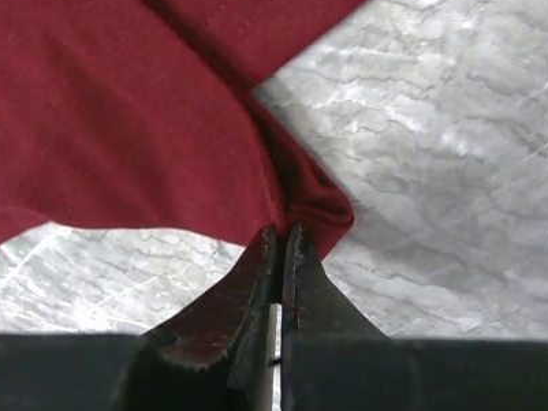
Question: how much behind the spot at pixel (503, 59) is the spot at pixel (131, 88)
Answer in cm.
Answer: Approximately 4.1 centimetres.

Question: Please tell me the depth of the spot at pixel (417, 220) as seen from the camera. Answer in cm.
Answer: Its depth is about 14.5 centimetres.

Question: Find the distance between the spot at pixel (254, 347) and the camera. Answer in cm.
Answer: About 7.3 centimetres from the camera.

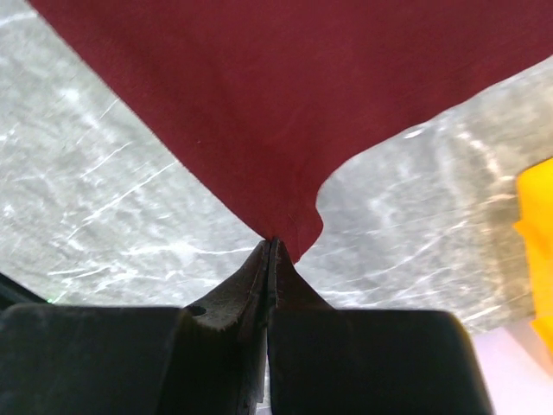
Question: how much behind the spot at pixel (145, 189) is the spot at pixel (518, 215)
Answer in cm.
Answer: Approximately 4.7 centimetres.

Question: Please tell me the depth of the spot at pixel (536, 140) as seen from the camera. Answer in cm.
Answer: Its depth is about 21.0 centimetres.

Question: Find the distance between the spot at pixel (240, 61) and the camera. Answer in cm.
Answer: About 16.3 centimetres from the camera.

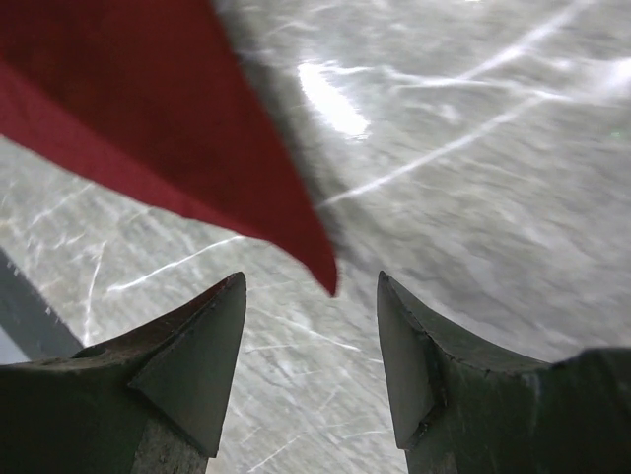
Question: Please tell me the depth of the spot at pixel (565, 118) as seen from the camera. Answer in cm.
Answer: Its depth is about 13.8 centimetres.

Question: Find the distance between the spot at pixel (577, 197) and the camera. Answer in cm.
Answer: About 14.5 centimetres from the camera.

